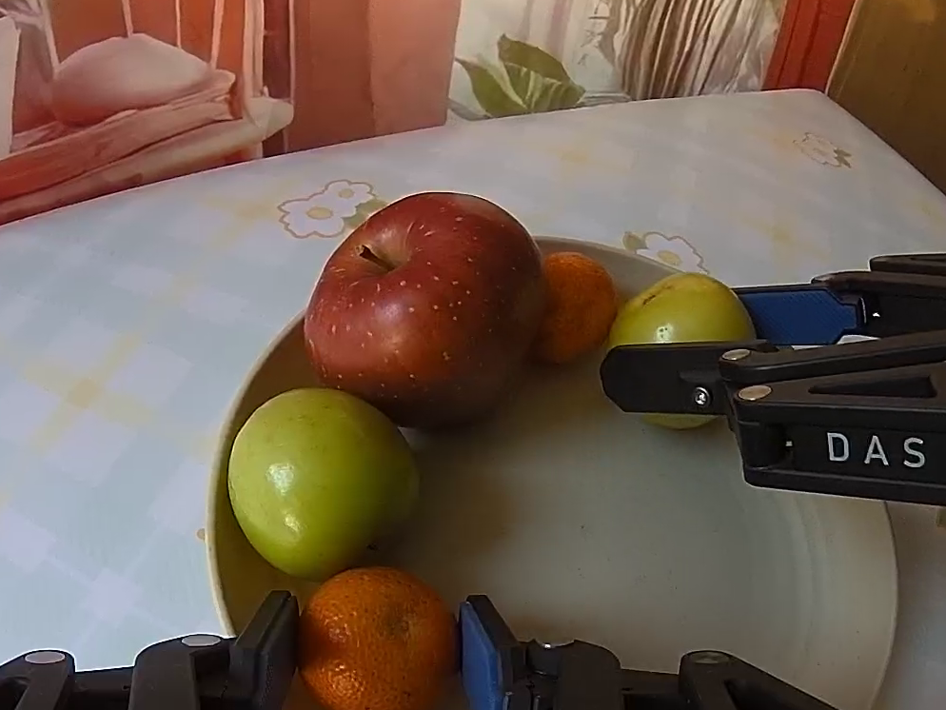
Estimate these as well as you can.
If I add a logo on one half, which half makes it overlap the part of the cream plate at 622,534, right or left?
Answer:
Right
Which side should I shove the cream plate at 622,534 from, left or right, so it slides out of the frame across the more distant side edge?
Answer:
Right
In top-left-origin pixel coordinates, would checking whether the y of the red apple at 422,319 exceeds the y of the green apple at 321,469 return true?
Answer:
No
